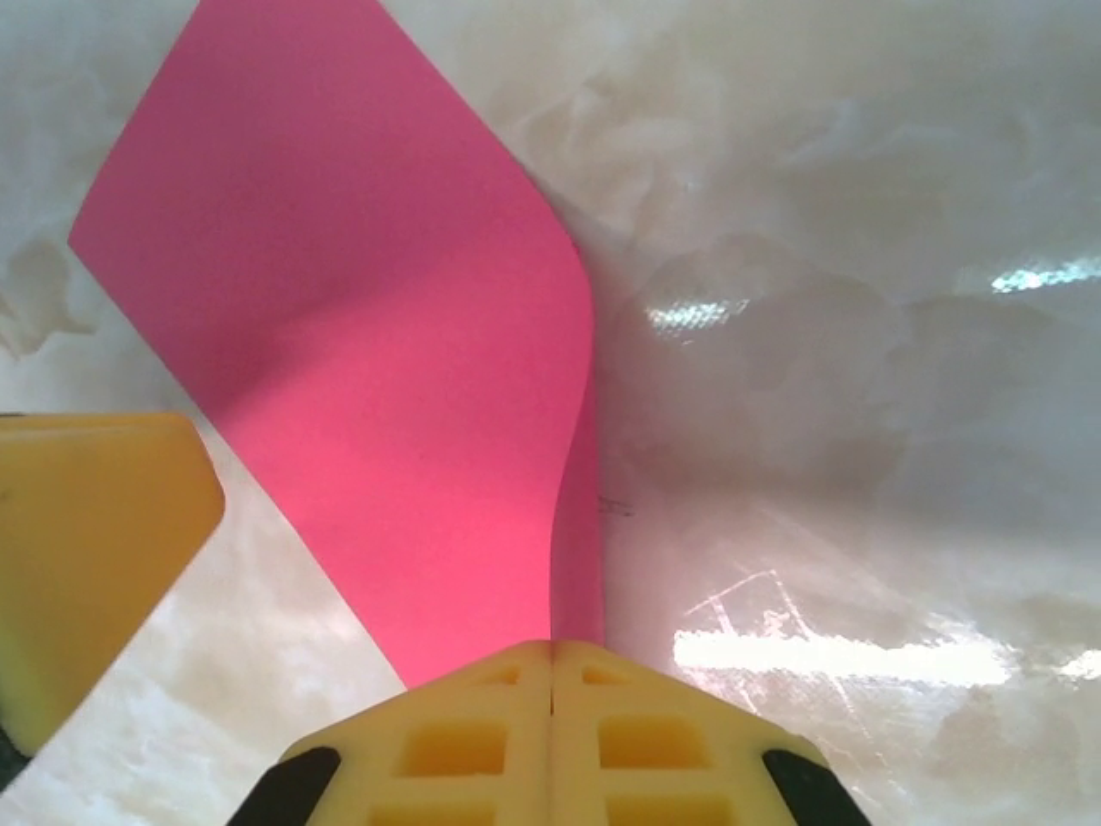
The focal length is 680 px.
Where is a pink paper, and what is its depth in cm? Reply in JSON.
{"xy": [353, 279], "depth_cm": 13.8}
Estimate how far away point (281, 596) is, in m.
0.167
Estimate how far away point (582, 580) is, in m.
0.128
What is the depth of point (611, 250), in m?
0.119
